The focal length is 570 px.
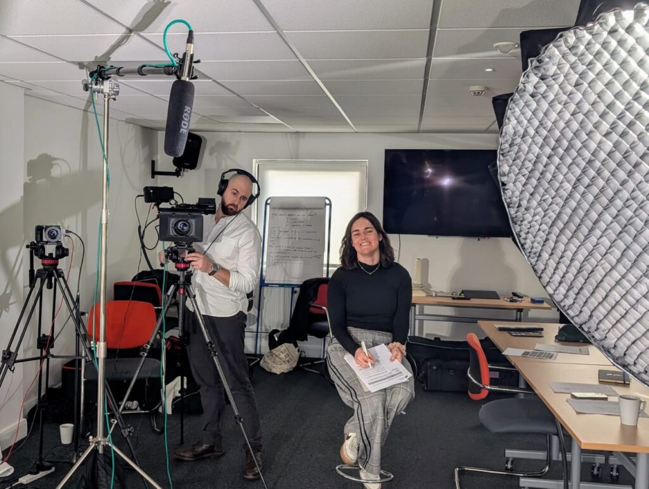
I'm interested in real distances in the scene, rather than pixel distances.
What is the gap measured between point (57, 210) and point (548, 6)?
3661mm

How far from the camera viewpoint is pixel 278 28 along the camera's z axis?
2314 millimetres

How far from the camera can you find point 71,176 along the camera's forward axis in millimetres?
4414

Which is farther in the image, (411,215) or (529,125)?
(411,215)

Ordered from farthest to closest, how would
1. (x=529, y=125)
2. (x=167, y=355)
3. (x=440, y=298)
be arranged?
1. (x=440, y=298)
2. (x=167, y=355)
3. (x=529, y=125)

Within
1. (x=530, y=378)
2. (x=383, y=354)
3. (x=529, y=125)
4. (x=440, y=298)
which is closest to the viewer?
(x=529, y=125)

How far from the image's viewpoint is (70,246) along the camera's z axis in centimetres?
448

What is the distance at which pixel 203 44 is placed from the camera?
2.57 m

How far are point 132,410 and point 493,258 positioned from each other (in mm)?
3540

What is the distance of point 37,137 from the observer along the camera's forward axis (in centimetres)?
401

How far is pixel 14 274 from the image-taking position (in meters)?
3.52

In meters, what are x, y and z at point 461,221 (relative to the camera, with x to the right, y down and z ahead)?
(1.31, -0.22, 5.44)

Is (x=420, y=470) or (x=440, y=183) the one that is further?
(x=440, y=183)

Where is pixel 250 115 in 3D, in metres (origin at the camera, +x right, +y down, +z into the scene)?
(-0.62, -1.07, 4.74)

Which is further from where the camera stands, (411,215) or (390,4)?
(411,215)

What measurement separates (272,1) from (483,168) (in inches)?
145

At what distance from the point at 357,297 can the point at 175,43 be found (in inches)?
62.7

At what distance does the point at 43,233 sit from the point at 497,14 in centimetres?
237

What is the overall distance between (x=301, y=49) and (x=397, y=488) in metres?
2.23

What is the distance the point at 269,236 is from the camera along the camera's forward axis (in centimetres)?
561

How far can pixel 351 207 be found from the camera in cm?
581

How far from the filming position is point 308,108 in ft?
14.0

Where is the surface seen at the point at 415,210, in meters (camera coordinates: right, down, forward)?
(0.88, -0.33, 5.54)
